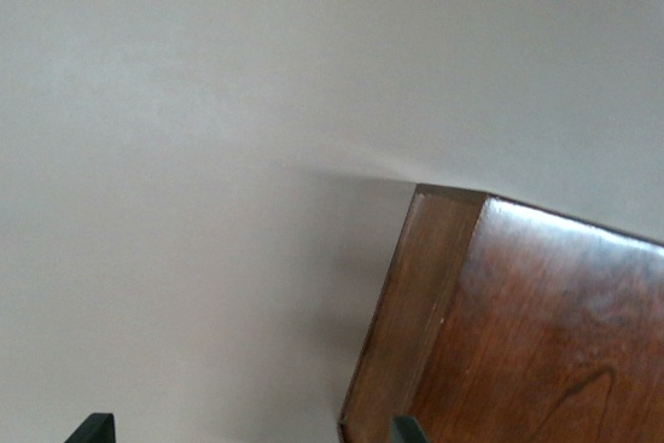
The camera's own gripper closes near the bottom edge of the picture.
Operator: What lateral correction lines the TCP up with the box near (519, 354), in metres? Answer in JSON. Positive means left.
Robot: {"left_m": -0.218}
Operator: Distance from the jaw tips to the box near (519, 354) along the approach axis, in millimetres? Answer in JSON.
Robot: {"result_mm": 241}
